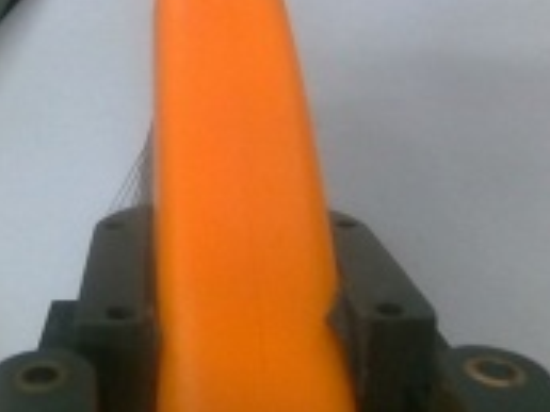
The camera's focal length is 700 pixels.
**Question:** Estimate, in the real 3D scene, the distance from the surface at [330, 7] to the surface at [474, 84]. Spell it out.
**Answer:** five centimetres

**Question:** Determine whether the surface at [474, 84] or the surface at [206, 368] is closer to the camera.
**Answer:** the surface at [206, 368]

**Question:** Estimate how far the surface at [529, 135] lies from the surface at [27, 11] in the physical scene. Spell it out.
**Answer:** seventeen centimetres

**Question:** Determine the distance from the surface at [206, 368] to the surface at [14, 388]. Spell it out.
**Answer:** two centimetres

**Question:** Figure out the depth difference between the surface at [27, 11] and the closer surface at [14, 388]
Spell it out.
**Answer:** eighteen centimetres

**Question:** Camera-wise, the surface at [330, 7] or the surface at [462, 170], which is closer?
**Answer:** the surface at [462, 170]

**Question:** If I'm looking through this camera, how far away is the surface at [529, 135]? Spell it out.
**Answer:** sixteen centimetres

